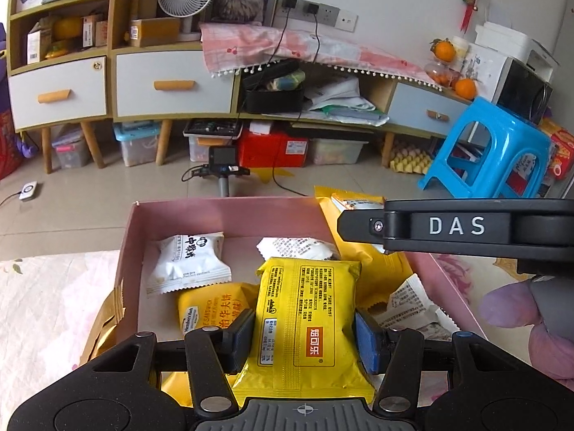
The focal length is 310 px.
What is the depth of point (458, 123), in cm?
100.2
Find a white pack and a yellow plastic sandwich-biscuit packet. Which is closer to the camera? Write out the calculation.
White pack: pixel (293, 248), depth ≈ 21.7 cm
Yellow plastic sandwich-biscuit packet: pixel (382, 272), depth ≈ 24.0 cm
Comparison: 21.7 < 24.0
Answer: white pack
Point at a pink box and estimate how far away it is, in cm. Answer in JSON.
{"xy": [246, 221], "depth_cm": 27.7}
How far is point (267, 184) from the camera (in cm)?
96.5
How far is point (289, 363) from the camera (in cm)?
12.1
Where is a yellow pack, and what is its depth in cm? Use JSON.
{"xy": [302, 354], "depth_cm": 12.3}
